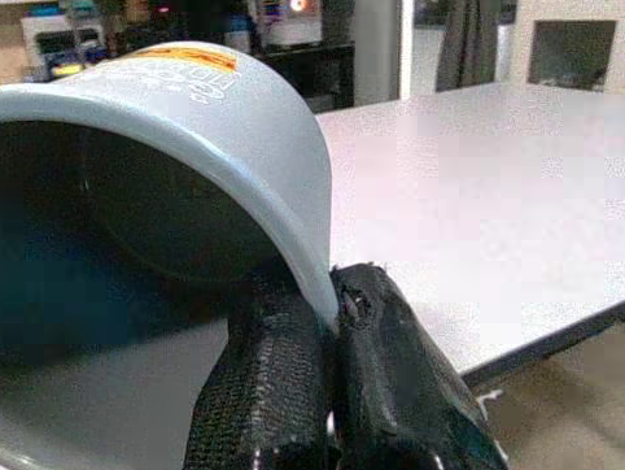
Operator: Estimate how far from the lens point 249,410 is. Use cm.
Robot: Approx. 6.0 centimeters
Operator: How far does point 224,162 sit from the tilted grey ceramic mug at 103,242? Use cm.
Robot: Approx. 8.2 centimeters
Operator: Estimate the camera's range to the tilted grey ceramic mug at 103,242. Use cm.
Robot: Approx. 14.0 centimeters
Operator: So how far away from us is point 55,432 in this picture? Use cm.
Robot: Approx. 9.7 centimeters
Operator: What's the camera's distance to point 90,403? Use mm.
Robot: Approx. 107 millimeters
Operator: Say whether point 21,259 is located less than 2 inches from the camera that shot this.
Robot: Nope
